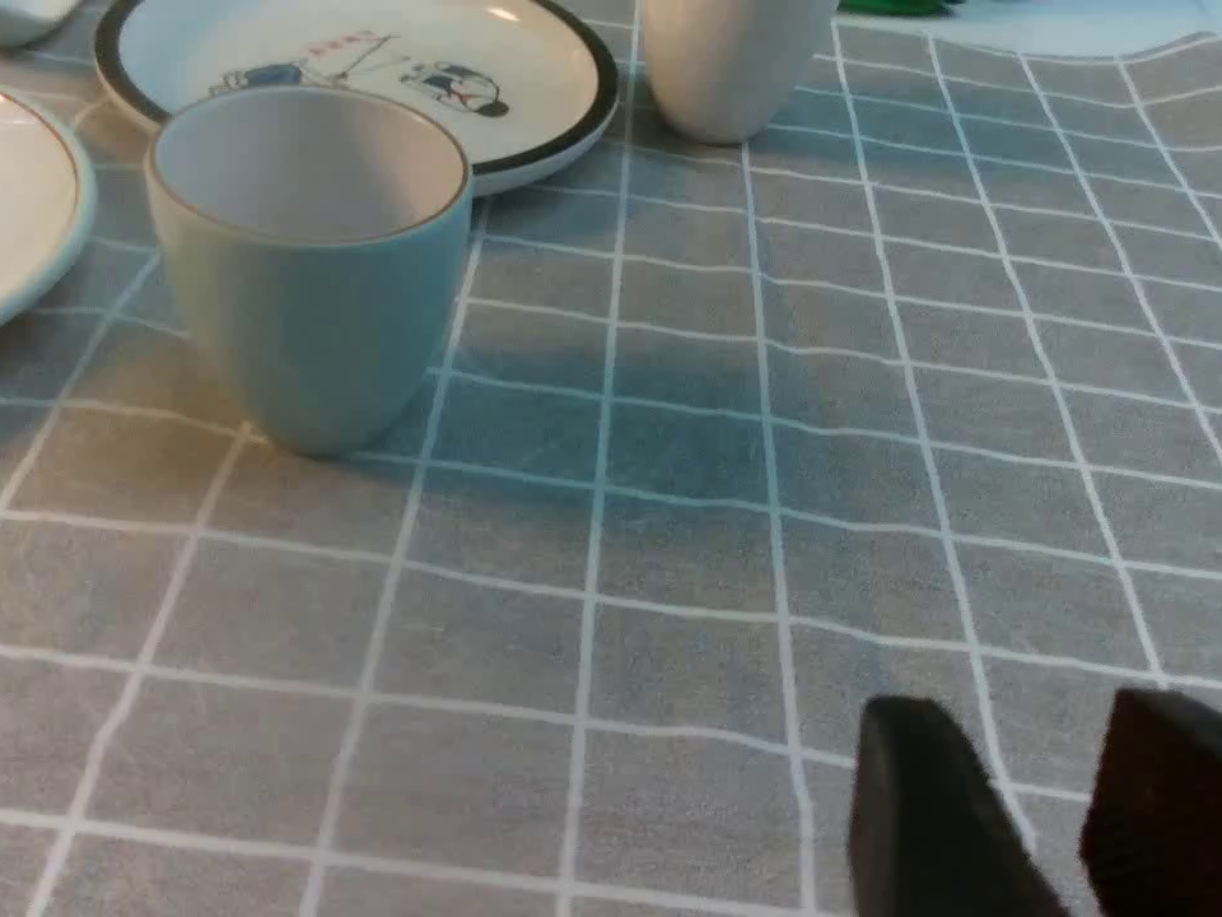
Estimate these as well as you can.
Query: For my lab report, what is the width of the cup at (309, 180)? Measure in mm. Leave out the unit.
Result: 67
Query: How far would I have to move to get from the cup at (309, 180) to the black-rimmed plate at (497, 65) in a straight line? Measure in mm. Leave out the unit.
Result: 202
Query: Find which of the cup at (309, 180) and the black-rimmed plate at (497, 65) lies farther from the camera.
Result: black-rimmed plate
